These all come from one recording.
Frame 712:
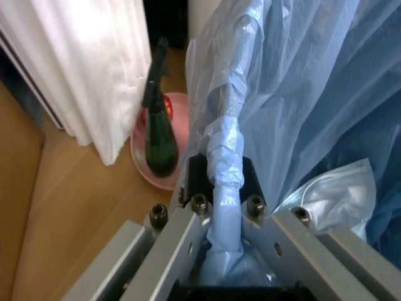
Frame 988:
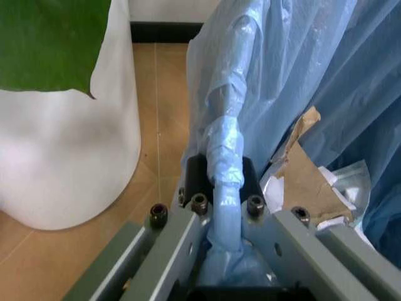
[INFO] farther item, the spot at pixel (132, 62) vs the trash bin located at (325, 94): the spot at pixel (132, 62)
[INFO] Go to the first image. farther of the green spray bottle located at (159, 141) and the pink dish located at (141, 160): the pink dish
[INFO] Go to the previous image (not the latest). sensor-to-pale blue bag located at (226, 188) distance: 4 inches
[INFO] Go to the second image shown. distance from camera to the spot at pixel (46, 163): 12 inches
